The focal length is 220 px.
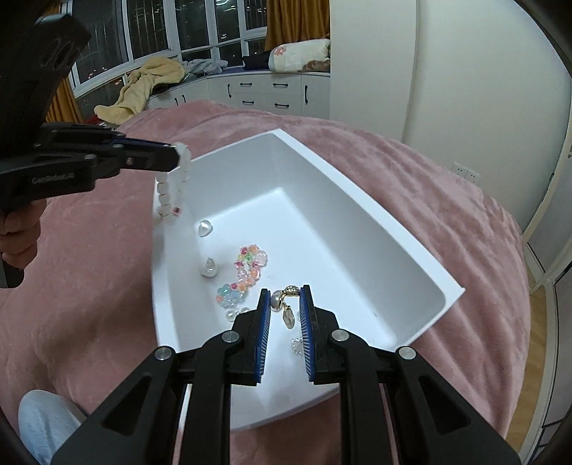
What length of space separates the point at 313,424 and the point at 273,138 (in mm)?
328

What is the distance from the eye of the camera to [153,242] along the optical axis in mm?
166

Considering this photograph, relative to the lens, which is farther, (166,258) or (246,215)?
(246,215)

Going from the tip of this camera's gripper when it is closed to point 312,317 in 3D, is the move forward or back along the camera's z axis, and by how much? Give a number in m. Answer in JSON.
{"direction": "back", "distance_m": 0.039}

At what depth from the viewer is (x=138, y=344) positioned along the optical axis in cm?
18.7

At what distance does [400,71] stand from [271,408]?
3.491 feet

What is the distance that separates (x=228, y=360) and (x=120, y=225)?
383mm

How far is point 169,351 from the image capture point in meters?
0.06

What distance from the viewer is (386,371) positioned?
2.43 inches

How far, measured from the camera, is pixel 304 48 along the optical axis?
3.285 ft

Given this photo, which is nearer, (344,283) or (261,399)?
(261,399)

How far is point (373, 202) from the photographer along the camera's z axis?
16.1cm

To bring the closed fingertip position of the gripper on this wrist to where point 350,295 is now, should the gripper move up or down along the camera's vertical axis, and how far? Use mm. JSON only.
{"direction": "down", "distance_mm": 24}

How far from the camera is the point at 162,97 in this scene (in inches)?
53.89

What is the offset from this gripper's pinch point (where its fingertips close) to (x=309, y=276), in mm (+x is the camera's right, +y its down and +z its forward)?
(26, 7, 109)

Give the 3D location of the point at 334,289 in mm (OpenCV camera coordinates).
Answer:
(52, 55, 224)

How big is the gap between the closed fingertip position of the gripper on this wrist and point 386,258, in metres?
0.08

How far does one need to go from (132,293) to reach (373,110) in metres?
1.06

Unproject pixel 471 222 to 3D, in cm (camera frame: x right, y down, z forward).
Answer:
(27.1, -2.2, 23.5)

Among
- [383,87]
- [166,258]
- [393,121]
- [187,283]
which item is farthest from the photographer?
[393,121]

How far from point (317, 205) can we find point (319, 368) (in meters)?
0.19

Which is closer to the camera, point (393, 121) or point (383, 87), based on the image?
point (383, 87)

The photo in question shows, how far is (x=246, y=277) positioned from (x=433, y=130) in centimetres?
105.7

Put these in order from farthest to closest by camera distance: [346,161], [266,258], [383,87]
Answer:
[383,87] → [346,161] → [266,258]

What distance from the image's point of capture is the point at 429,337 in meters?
0.17

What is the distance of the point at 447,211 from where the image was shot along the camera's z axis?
0.26m

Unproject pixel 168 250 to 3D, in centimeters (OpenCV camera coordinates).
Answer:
(-9.8, 1.1, 16.7)
